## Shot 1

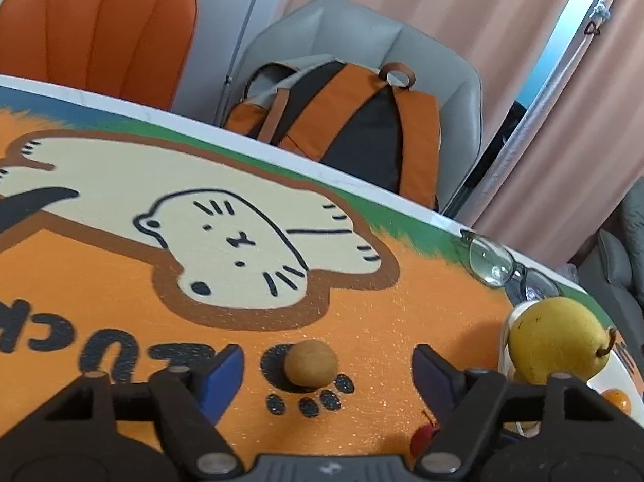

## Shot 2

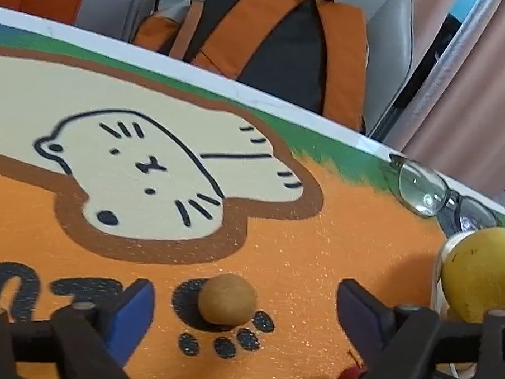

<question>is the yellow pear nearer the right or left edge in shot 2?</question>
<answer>right</answer>
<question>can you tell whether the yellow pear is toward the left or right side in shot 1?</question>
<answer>right</answer>
